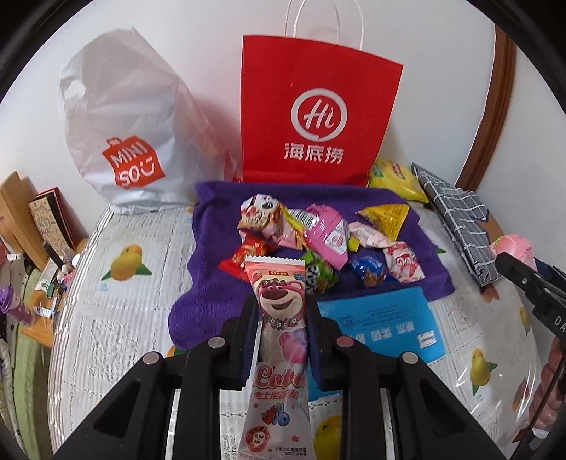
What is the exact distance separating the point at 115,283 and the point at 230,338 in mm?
258

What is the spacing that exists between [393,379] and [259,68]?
327 mm

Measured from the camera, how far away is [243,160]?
0.33m

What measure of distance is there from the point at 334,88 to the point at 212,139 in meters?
0.20

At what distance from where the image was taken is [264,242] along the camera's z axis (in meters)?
0.27

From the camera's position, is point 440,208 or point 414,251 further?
point 440,208

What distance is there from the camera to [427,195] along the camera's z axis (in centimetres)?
41.6

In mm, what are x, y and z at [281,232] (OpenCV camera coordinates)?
(2, -18, 290)

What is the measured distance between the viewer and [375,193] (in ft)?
1.21

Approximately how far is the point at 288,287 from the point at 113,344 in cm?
23.2

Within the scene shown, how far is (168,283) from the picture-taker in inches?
9.72

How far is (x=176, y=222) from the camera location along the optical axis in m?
0.32

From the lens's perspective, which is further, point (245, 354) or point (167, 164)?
point (167, 164)

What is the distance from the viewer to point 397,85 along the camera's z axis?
0.720 ft

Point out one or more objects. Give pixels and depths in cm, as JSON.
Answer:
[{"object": "white plastic shopping bag", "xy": [124, 134], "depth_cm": 20.4}, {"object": "red paper bag", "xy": [318, 117], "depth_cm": 27.4}, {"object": "long pink bear-print snack packet", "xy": [279, 304], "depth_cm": 10.6}, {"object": "purple cloth", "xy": [212, 226], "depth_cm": 27.4}]

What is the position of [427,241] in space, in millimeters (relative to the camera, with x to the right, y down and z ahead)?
(231, -7, 284)

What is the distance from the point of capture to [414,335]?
6.51 inches

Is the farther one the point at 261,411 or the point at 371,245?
the point at 371,245
